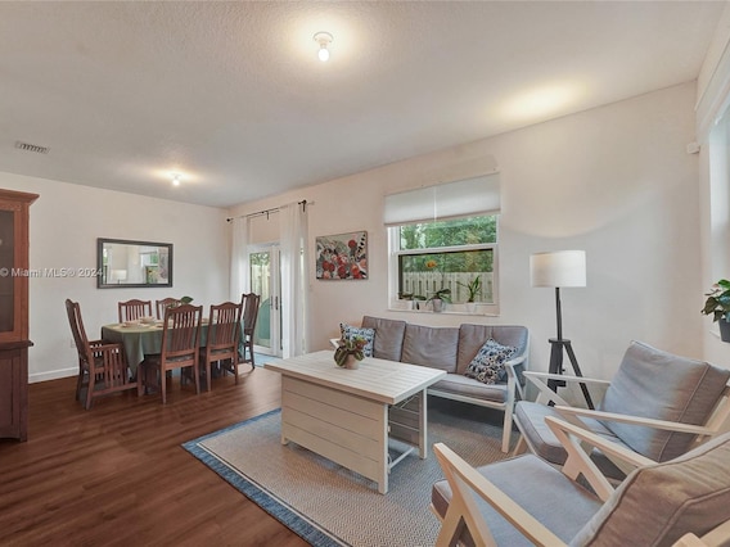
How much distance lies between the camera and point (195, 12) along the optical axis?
5.62ft

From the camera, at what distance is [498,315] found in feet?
11.2

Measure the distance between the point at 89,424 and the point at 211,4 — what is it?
333 cm

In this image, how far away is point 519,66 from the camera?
228 centimetres

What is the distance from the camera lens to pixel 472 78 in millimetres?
2411

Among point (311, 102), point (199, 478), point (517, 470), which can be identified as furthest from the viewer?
point (311, 102)

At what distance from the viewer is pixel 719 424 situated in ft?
5.09

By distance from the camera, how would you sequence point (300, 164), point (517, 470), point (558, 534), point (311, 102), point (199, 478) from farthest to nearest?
point (300, 164) → point (311, 102) → point (199, 478) → point (517, 470) → point (558, 534)

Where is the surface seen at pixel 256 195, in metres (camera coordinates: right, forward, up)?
(-1.73, 5.48, 1.23)

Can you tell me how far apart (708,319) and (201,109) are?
389 cm

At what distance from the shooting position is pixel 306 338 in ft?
15.9

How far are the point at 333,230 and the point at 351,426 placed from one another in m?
2.95

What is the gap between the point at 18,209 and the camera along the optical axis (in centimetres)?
264

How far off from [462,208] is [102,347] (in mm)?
3929

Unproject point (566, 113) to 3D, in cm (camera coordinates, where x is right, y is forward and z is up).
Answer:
(167, 301, 133)

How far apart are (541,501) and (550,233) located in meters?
2.36

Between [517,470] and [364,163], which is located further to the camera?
[364,163]

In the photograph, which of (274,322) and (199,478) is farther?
(274,322)

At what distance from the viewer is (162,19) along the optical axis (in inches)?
69.1

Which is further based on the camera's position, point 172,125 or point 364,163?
point 364,163

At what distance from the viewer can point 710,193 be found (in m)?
2.34

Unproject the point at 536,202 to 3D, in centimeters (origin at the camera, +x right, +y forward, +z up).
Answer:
(152, 321, 64)

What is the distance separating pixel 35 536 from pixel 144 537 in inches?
21.4
